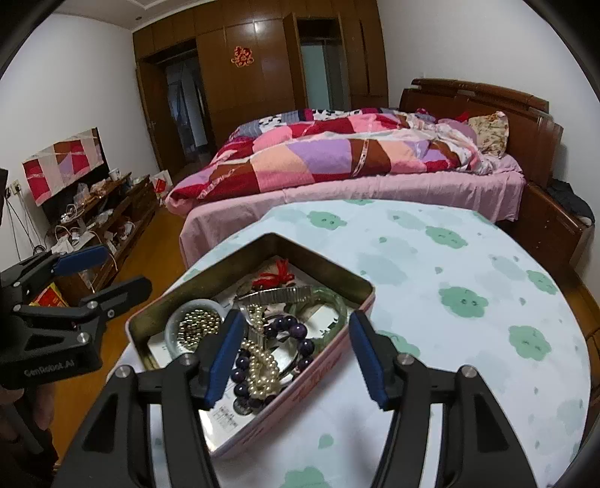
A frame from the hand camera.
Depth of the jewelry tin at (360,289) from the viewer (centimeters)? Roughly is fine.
about 21 cm
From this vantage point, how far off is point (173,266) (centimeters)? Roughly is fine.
about 134 cm
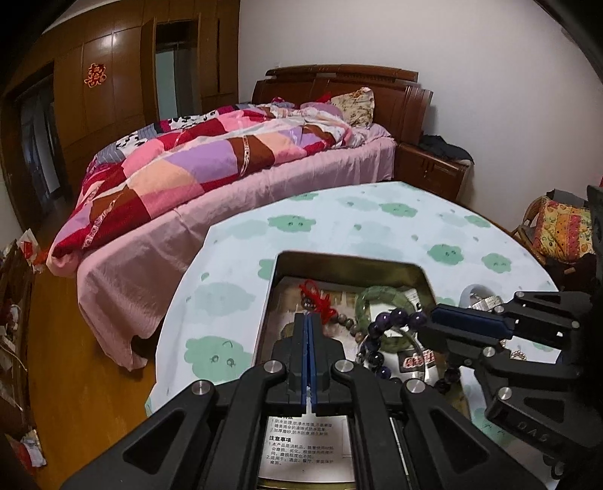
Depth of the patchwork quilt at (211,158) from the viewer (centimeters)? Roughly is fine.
about 73 cm
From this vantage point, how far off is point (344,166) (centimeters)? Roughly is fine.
about 112 cm
